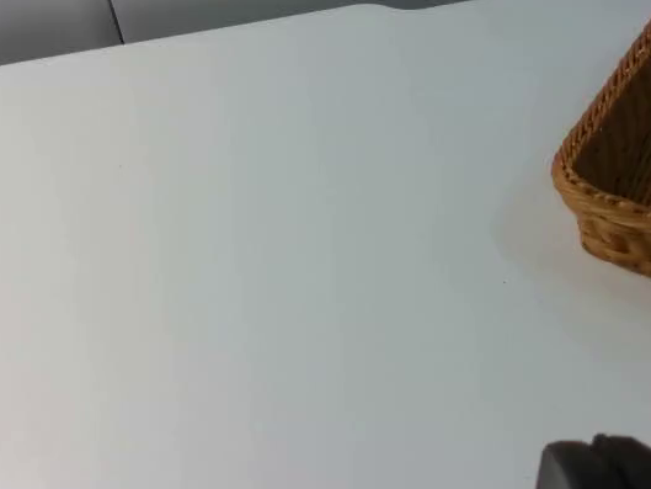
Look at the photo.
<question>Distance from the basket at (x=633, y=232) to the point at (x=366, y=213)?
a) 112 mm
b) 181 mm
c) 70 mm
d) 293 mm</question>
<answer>b) 181 mm</answer>
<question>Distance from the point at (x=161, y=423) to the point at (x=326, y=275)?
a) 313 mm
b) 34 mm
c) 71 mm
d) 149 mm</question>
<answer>d) 149 mm</answer>
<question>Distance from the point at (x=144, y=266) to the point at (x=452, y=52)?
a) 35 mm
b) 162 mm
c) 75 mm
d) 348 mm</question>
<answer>d) 348 mm</answer>
